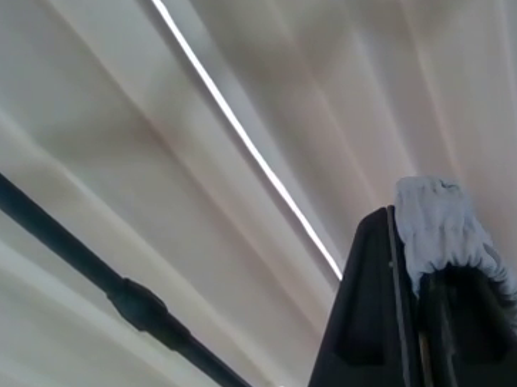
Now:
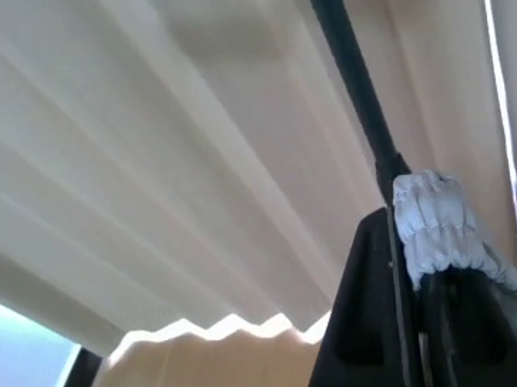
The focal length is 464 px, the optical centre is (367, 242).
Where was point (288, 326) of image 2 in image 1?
out of view
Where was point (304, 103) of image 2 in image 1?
[102, 232]
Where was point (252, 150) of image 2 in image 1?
[63, 286]
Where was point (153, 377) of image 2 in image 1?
out of view
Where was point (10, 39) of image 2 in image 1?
out of view
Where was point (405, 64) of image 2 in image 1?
[193, 179]
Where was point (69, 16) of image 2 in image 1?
out of view
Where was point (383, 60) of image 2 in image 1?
[169, 179]
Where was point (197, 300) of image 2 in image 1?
out of view
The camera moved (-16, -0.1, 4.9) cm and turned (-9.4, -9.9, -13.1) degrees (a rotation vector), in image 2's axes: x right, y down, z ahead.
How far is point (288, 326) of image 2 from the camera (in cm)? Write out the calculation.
Same point in image 1: out of view, so can't triangulate
Depth by eye ~ 134.6 cm
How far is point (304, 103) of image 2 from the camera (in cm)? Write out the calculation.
Same point in image 1: (102, 232)
Lens distortion: small
Corrected for the turn = (102, 232) rotated by (9.4, 9.9, 13.1) degrees = (211, 111)
Shift in x = 211 - 304 = -93 px
Pixels from centre = 211 - 367 = -156 px
Depth = (focal length * move right - pixels from centre * move ahead) / shift = (464 * (-16) - (-156) * 4.9) / (-93) = (-7424 - (-764.4)) / (-93) = -6659.6 / (-93) = 71.6 cm
